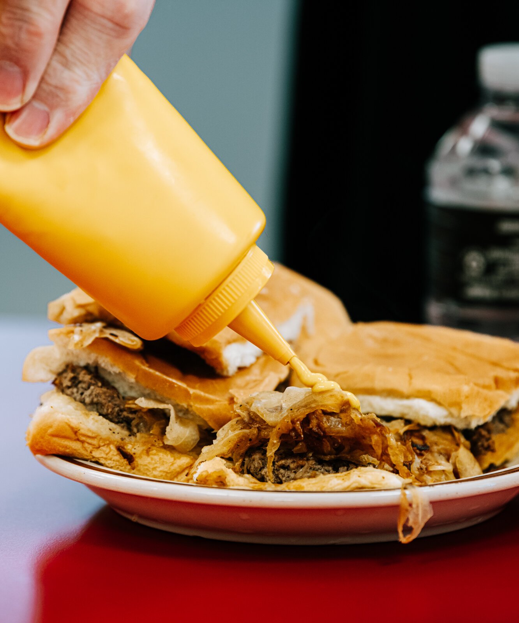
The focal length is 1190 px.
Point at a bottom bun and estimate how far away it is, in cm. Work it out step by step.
Location: (101, 440)
Edge pixels: (32, 418), (189, 467)
Size in pixels = √((189 − 32)² + (467 − 418)²) = 164 px
Real size ≈ 6.6 cm
Distance = focal length × real size / size in pixels = 1190 × 6.6 / 164 = 47.9 cm
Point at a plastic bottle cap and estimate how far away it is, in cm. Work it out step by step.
Location: (227, 299)
Edge pixels: (187, 340), (267, 257)
Size in pixels = √((267 − 187)² + (340 − 257)²) = 115 px
Real size ≈ 4.3 cm
Distance = focal length × real size / size in pixels = 1190 × 4.3 / 115 = 44.5 cm
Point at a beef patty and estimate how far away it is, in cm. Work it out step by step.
Location: (290, 465)
Edge pixels: (243, 464), (355, 467)
Size in pixels = √((355 − 243)² + (467 − 464)²) = 112 px
Real size ≈ 4.3 cm
Distance = focal length × real size / size in pixels = 1190 × 4.3 / 112 = 45.7 cm
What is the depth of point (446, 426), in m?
0.502
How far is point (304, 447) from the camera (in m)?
0.456
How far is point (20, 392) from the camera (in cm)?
69.2
